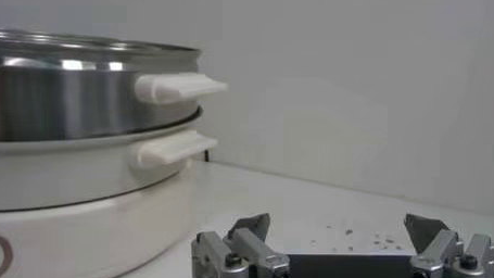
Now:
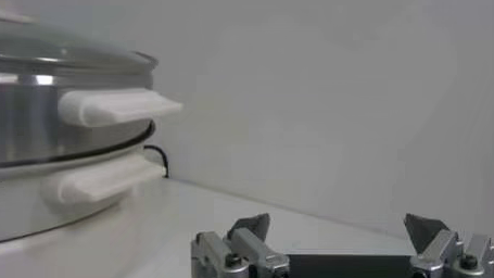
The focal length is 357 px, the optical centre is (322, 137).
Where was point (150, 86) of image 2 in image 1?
[198, 71]
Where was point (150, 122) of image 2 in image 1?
[198, 105]
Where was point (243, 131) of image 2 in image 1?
[274, 114]
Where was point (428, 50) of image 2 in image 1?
[441, 24]
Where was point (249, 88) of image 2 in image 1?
[276, 73]
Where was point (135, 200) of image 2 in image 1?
[189, 172]
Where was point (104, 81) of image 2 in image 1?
[165, 67]
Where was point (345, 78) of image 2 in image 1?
[365, 57]
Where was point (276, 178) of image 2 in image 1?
[306, 155]
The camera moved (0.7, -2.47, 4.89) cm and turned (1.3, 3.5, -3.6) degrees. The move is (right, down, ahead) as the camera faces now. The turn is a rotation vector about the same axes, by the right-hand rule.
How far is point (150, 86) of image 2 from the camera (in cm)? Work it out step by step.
Same point in image 1: (198, 71)
Lens distortion: small
With the camera's turn undone = (198, 71) rotated by (-1.3, -3.5, 3.6) degrees = (178, 69)
Shift in x = 178 - 150 = 28 px
Pixels from centre = 178 - 322 = -144 px
Depth = (focal length * move right - pixels from centre * move ahead) / shift = (357 * 0.7 - (-144) * 4.89) / 28 = (249.9 - (-704.16)) / 28 = 954.06 / 28 = 34.1 cm
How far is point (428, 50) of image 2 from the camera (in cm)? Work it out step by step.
Same point in image 1: (441, 24)
Lens distortion: small
With the camera's turn undone = (441, 24) rotated by (-1.3, -3.5, 3.6) degrees = (423, 42)
Shift in y = 42 - 50 = -8 px, too small to triangulate
Depth by eye ≈ 50.7 cm
